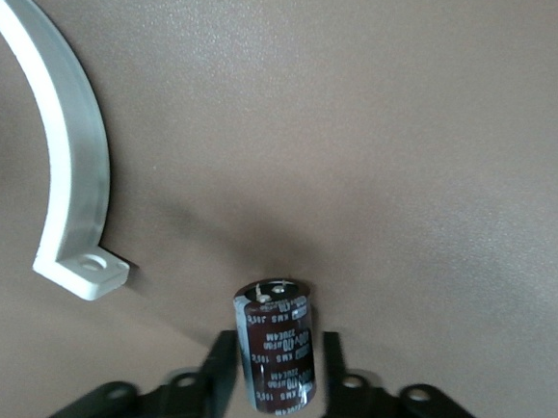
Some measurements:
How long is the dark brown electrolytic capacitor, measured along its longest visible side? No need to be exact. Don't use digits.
Five centimetres.
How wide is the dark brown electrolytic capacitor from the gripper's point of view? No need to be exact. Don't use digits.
Three centimetres.
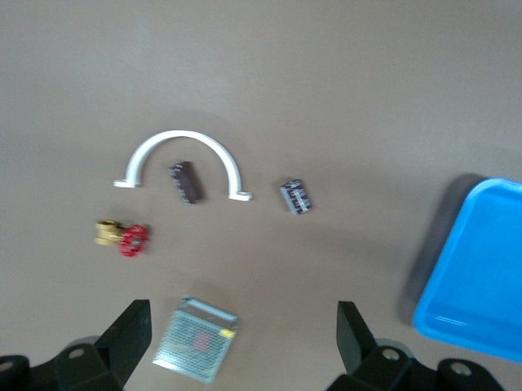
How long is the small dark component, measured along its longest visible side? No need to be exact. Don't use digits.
Six centimetres.
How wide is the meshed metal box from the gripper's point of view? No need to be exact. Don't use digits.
Ten centimetres.
